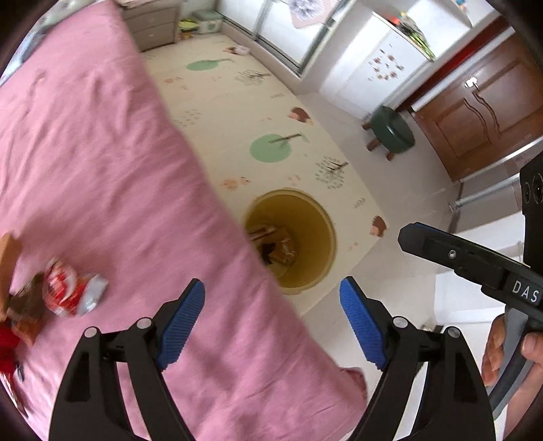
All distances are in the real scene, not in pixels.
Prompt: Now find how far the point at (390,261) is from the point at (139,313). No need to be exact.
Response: approx. 115cm

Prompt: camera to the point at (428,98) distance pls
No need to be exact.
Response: approx. 139cm

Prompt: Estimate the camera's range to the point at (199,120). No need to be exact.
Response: approx. 84cm

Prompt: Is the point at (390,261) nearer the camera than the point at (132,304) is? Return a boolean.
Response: false

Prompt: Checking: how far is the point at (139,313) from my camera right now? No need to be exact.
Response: approx. 18cm

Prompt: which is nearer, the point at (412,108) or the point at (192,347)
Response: the point at (192,347)

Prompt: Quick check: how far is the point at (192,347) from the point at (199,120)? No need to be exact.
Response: approx. 93cm

